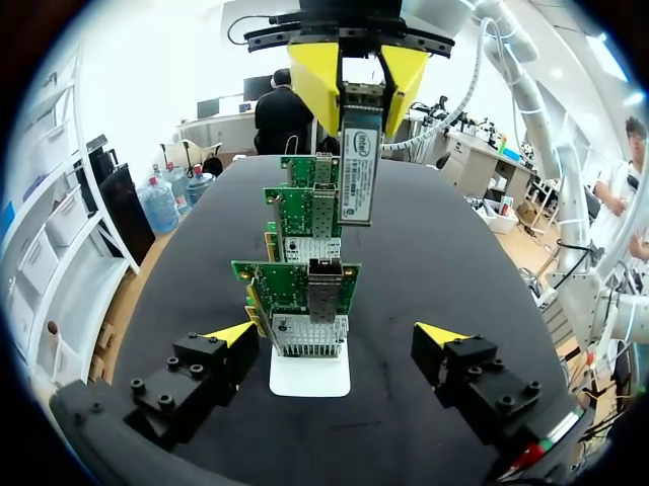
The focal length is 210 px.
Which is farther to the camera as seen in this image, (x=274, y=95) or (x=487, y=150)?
(x=487, y=150)

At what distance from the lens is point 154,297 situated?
0.729 ft

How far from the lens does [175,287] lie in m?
0.243

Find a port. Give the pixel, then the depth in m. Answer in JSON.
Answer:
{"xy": [322, 289], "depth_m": 0.100}

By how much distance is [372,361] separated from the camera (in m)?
0.203

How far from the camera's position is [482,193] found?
5.745 feet

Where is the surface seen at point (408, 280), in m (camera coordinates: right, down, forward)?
(0.105, 0.048, 0.291)

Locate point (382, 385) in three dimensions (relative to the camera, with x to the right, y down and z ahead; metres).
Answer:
(0.050, 0.142, 0.183)

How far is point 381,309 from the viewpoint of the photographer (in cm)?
25.4

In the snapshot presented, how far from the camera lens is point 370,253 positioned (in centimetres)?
32.7

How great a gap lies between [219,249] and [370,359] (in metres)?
0.272

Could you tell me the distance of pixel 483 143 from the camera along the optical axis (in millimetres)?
1832

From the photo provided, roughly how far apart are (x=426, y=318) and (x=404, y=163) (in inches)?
22.81

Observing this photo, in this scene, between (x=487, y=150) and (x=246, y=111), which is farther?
(x=246, y=111)

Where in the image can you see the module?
[357, 166]

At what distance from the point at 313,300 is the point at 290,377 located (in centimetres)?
13.1

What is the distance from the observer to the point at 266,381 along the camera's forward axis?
178 mm

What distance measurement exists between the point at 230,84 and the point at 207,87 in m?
0.391

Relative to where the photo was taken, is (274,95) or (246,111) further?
(246,111)
